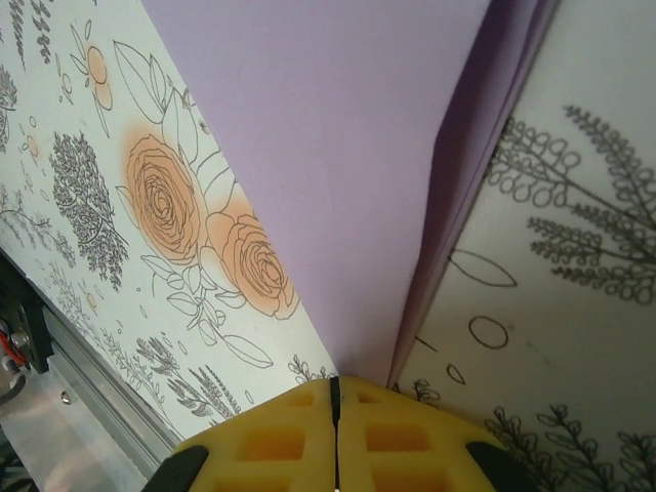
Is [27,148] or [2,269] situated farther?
[2,269]

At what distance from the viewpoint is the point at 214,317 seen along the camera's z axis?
120 millimetres

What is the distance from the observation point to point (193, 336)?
133mm

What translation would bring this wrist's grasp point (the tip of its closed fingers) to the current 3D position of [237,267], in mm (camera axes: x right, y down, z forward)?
(-26, -30, 11)

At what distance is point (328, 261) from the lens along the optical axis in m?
0.08

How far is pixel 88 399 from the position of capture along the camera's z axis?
0.25 m

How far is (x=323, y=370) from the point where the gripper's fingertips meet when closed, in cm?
0.7

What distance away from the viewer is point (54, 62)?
132mm

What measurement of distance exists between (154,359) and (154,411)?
3.9cm

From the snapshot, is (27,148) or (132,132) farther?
(27,148)

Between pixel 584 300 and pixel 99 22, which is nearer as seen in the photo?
pixel 584 300

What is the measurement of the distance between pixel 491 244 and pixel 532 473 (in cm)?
4.2

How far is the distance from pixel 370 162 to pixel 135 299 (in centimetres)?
12.5

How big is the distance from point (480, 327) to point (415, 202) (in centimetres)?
2.4

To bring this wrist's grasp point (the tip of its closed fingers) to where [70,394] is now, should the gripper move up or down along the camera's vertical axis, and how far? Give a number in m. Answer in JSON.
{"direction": "down", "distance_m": 0.066}

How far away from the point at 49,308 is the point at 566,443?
28.4cm

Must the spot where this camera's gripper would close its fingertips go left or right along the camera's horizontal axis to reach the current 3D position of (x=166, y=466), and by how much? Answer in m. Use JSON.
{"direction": "left", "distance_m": 0.025}

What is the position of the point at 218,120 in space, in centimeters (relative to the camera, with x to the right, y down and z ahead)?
(-2.5, -2.8, 8.8)

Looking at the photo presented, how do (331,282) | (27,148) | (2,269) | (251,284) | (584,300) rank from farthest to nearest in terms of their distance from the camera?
(2,269) > (27,148) > (251,284) > (331,282) > (584,300)

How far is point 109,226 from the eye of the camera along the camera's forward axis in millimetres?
147

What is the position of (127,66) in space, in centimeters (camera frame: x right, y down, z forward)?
(-5.5, -4.8, 10.6)

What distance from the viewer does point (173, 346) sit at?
146 millimetres

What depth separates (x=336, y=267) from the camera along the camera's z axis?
0.08 meters

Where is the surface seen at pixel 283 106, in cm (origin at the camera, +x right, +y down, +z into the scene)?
(-0.9, -2.6, 7.4)

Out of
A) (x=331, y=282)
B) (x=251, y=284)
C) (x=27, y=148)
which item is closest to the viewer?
(x=331, y=282)

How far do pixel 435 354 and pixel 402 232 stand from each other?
24 mm

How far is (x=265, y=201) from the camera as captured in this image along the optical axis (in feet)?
0.28
